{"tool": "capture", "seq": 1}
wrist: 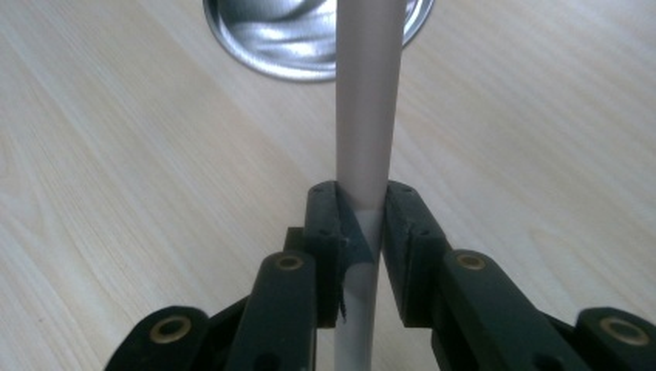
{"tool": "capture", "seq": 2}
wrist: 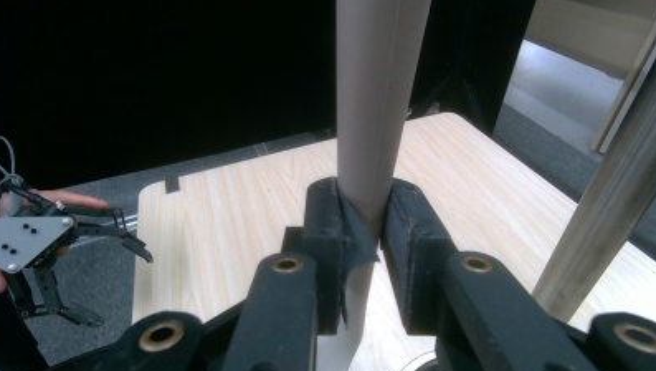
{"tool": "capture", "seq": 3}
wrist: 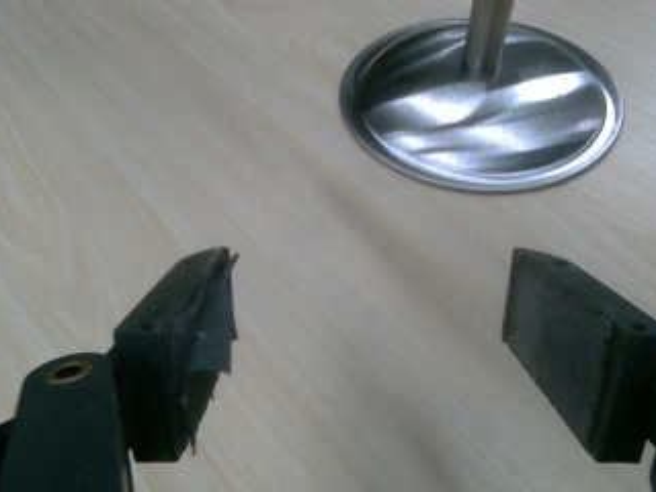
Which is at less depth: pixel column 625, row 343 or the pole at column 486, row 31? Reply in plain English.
From the camera's viewpoint, the closer of pixel column 625, row 343 and the pole at column 486, row 31 is pixel column 625, row 343.
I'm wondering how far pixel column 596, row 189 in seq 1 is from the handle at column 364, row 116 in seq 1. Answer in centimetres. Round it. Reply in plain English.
Pixel column 596, row 189 in seq 1 lies at a distance from the handle at column 364, row 116 in seq 1 of about 16 cm.
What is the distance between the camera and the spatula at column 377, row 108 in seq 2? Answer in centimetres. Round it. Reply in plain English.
The spatula at column 377, row 108 in seq 2 lies at roughly 7 cm from the camera.
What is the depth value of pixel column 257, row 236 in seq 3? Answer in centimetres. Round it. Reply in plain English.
Seen from the camera, pixel column 257, row 236 in seq 3 lies at a depth of 20 cm.
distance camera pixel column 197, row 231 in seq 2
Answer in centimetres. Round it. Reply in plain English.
The distance from the camera to pixel column 197, row 231 in seq 2 is 50 cm.
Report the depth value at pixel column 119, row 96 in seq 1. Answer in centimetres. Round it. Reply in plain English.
Seen from the camera, pixel column 119, row 96 in seq 1 lies at a depth of 20 cm.
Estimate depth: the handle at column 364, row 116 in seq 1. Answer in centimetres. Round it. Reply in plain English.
The distance between the camera and the handle at column 364, row 116 in seq 1 comes out to 8 cm.
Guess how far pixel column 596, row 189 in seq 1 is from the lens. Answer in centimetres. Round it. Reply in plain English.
The distance from the camera to pixel column 596, row 189 in seq 1 is 17 cm.
